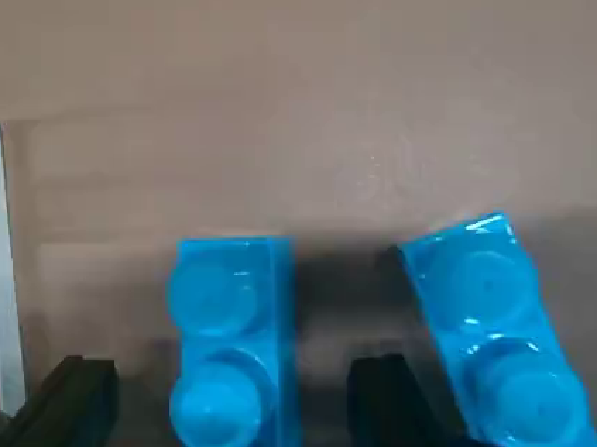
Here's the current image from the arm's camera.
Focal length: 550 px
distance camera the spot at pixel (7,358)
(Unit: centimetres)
21 centimetres.

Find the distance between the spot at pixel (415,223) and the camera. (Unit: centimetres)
20 centimetres.

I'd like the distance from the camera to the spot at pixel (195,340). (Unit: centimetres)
16 centimetres.

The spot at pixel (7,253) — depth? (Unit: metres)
0.22 metres.

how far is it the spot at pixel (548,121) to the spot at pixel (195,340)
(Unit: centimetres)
14 centimetres.

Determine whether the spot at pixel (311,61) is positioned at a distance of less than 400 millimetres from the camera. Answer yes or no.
Yes.

